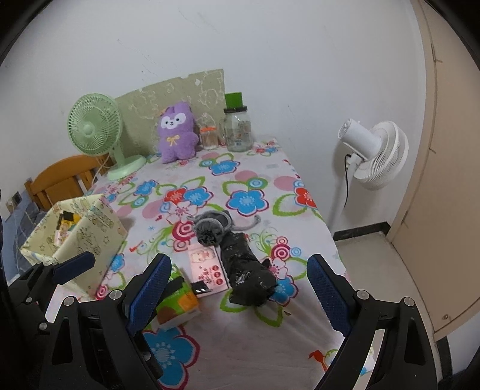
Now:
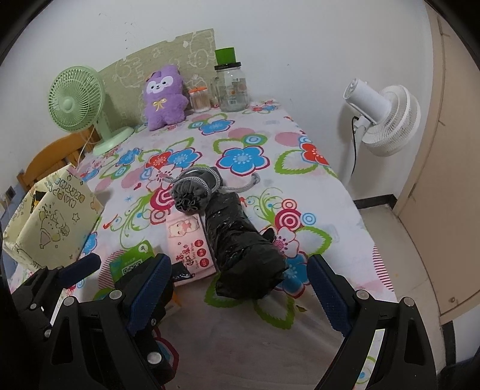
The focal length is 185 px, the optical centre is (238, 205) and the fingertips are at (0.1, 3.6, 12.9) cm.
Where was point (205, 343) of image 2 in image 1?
[219, 338]
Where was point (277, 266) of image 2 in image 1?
[271, 283]
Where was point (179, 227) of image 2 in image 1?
[199, 255]
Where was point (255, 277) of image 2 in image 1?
[255, 290]
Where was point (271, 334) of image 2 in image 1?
[267, 330]
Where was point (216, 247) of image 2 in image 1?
[229, 271]
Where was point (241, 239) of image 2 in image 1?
[247, 266]
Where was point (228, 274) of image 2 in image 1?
[236, 289]
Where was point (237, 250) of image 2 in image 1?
[245, 273]
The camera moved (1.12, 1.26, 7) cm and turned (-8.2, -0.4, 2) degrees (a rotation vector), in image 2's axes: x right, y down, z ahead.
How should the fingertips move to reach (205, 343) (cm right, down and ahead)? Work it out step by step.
Same point in image 1: (219, 338)
Lens distortion: noticeable, but triangulation still works here
Corrected for the turn = (219, 338) rotated by (8.2, 0.4, -2) degrees = (226, 302)
Shift in y = 302 - 343 = -41 px
Pixels from centre = 302 - 205 = 97 px
Depth = (focal length * move down - pixels from centre * move ahead) / shift = (185 * 1.26 - 97 * 7) / (-41) = (233.1 - 679) / (-41) = -445.9 / (-41) = 10.9 cm
Right of the camera ≈ -2.5 cm
Down from the camera ≈ 10.4 cm
Offset = (right, down, depth) - fingertips = (-2.5, 10.4, 10.9) - (0.1, 3.6, 12.9) = (-2.6, 6.8, -2.0) cm
Would closing now pinch that exact spot? no
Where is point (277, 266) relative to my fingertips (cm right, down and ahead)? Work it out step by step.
Same point in image 1: (271, 283)
Lens distortion: too large to triangulate
Depth ≈ 11.5 cm
Right of the camera ≈ 2.5 cm
Down from the camera ≈ 4.0 cm
Offset = (right, down, depth) - fingertips = (2.5, 4.0, 11.5) - (0.1, 3.6, 12.9) = (2.4, 0.4, -1.4) cm
Would closing now pinch that exact spot? maybe
